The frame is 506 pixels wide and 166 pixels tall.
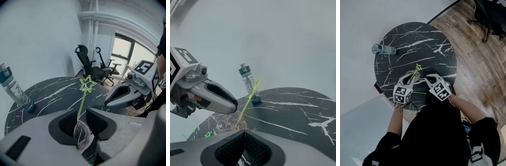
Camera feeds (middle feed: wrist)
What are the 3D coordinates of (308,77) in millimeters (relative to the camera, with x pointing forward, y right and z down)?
(624, 565, -72)

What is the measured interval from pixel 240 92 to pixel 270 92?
0.40m

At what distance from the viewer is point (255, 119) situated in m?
0.28

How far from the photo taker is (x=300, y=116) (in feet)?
0.66

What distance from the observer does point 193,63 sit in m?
0.12

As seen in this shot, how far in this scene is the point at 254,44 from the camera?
680 millimetres

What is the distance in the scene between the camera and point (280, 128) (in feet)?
0.62

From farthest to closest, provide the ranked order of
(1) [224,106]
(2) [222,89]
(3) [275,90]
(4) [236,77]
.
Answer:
1. (4) [236,77]
2. (3) [275,90]
3. (2) [222,89]
4. (1) [224,106]

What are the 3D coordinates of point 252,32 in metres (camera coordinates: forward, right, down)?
(0.656, 0.001, -0.520)

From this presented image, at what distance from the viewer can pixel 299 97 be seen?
32.4cm

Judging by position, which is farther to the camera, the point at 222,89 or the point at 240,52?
the point at 240,52

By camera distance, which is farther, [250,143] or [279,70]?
[279,70]

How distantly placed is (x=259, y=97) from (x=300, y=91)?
0.26 meters

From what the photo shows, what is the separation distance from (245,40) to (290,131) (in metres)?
0.81

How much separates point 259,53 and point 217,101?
674 mm

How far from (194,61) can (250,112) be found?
0.33 m

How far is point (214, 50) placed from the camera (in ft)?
2.46

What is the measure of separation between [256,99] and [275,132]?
0.870 ft

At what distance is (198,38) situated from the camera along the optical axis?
0.73 metres

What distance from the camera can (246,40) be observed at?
0.69 meters

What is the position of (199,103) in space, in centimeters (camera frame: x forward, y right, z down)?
(11.4, -11.0, 4.0)

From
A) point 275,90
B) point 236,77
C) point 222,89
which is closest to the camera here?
point 222,89

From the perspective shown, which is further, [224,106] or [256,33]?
[256,33]
